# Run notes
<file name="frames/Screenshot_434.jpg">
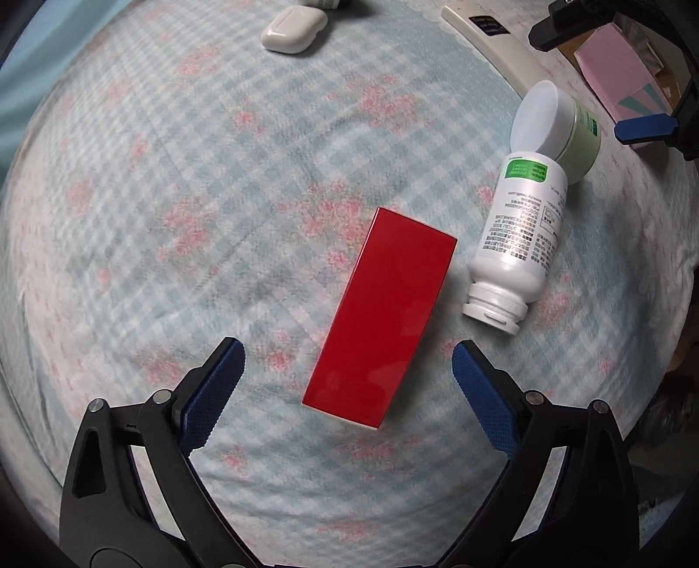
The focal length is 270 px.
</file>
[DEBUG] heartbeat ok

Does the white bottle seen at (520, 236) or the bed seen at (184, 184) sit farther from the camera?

The bed.

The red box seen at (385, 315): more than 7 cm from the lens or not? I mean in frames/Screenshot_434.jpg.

Yep.

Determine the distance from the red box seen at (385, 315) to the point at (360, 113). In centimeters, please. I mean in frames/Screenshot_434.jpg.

13.2 cm.

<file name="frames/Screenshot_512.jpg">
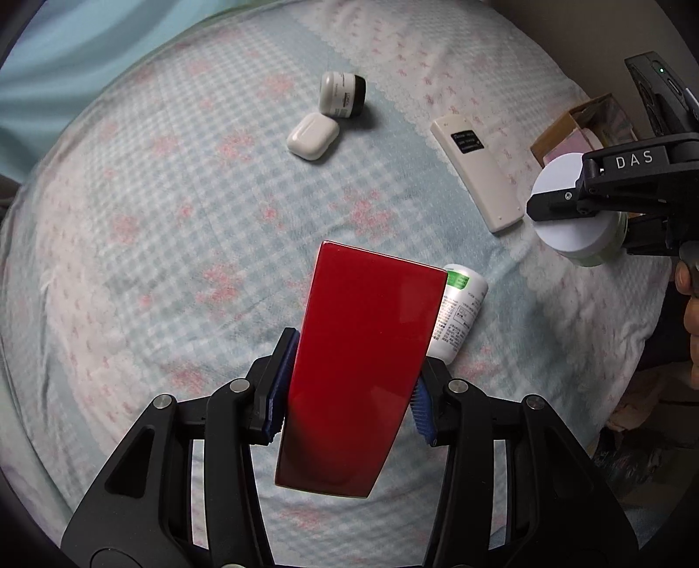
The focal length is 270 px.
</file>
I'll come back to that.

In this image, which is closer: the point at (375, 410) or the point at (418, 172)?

The point at (375, 410).

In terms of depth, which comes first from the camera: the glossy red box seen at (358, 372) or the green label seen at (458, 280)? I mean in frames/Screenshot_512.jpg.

The glossy red box.

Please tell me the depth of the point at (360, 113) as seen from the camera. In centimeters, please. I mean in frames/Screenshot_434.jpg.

16.1 cm.

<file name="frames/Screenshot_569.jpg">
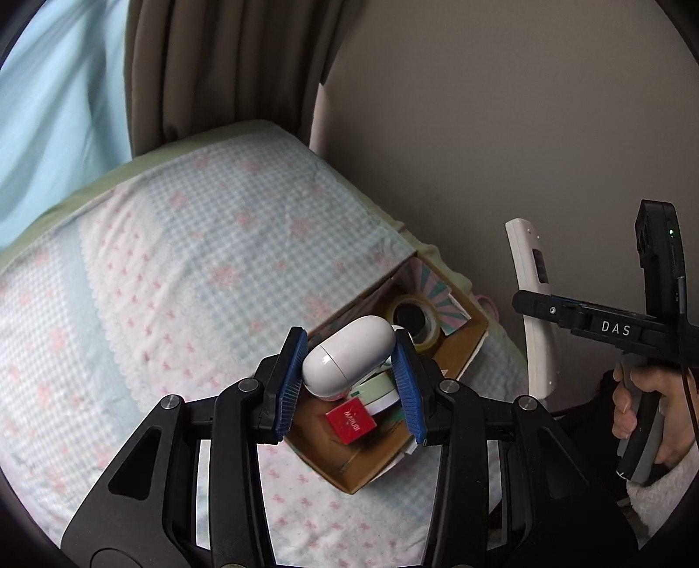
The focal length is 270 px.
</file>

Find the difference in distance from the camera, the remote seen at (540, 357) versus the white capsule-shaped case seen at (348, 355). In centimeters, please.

6.2 cm.

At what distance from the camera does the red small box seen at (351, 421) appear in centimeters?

24.9 cm.

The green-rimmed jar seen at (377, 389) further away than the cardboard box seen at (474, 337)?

Nope.

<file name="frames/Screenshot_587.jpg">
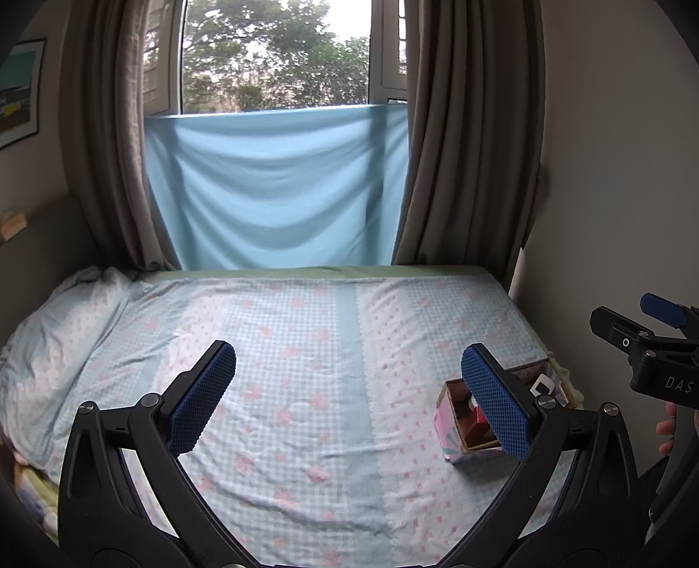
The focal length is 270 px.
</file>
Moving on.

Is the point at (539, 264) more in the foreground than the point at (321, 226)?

Yep.

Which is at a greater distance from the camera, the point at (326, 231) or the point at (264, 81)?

The point at (326, 231).

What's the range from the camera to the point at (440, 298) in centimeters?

89.7 cm.

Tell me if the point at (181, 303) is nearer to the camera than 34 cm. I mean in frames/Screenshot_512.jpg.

Yep.

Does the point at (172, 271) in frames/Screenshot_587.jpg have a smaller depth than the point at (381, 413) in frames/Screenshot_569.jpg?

Nope.

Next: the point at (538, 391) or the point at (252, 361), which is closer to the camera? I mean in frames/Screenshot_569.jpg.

The point at (538, 391).

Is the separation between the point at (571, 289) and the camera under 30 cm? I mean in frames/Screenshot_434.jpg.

Yep.

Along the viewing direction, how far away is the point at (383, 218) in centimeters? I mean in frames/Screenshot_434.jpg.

12.0 cm.

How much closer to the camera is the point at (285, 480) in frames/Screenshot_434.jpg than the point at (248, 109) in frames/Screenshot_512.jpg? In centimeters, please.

12.9 cm.

